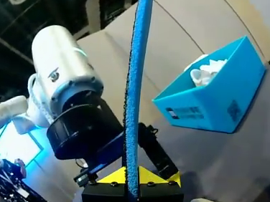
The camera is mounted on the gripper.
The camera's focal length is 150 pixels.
<question>Does the insole seen at 134,108 appear deeper in the image than point 97,7?
[A] No
[B] Yes</question>
<answer>A</answer>
<question>Pick the farther one: point 109,33 or point 119,191.
[A] point 109,33
[B] point 119,191</question>
<answer>A</answer>
<question>What's the distance from my viewpoint to point 239,134?
[A] 7.1 cm
[B] 28.8 cm
[C] 3.5 cm
[D] 14.3 cm</question>
<answer>B</answer>
<question>How far from the camera would you say point 156,8 is?
[A] 80.7 cm
[B] 37.0 cm
[C] 176.2 cm
[D] 384.8 cm</question>
<answer>C</answer>
<question>depth of point 175,1
[A] 246.8 cm
[B] 112.2 cm
[C] 75.7 cm
[D] 166.4 cm</question>
<answer>D</answer>
